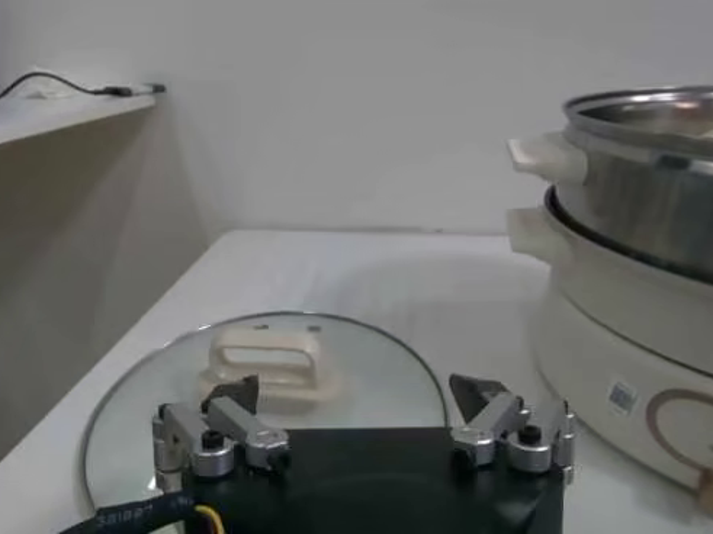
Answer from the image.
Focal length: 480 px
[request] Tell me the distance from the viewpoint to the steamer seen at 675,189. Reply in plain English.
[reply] Roughly 26.8cm from the viewpoint.
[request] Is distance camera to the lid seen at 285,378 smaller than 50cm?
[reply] yes
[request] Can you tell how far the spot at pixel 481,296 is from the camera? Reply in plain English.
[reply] Roughly 55.8cm from the viewpoint.
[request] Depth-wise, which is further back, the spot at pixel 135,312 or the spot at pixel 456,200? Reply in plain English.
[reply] That's the spot at pixel 135,312.
